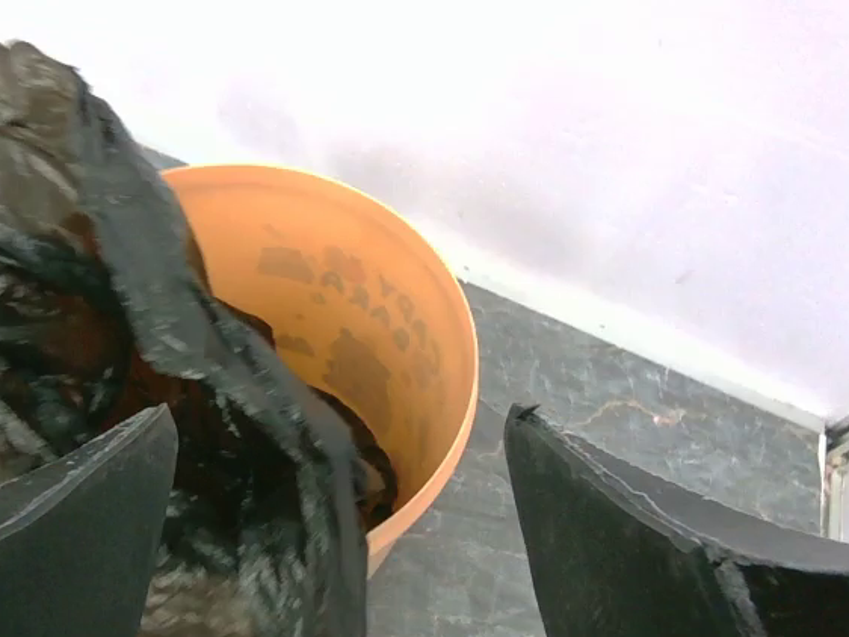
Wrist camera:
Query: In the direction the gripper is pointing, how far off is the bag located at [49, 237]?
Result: 14.8 cm
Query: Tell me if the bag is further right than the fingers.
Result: no
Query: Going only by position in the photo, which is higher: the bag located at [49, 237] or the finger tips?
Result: the bag located at [49, 237]
